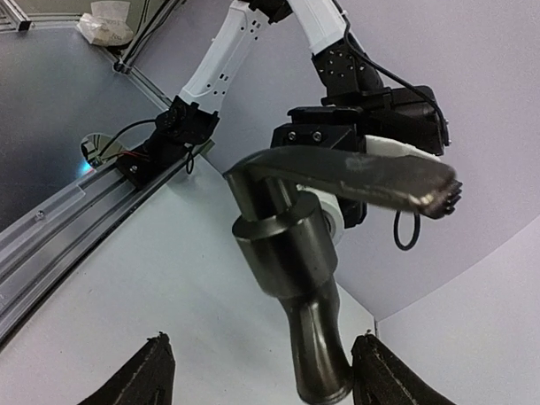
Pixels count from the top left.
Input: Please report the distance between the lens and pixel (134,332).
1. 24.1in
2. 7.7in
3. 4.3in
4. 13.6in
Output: 4
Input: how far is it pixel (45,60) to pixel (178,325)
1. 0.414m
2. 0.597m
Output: 2
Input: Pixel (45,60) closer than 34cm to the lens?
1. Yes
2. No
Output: 2
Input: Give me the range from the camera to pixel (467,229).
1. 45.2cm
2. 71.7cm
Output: 2
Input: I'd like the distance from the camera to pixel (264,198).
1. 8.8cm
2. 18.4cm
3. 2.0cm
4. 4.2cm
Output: 1
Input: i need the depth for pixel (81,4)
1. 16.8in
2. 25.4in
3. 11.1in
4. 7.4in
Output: 2
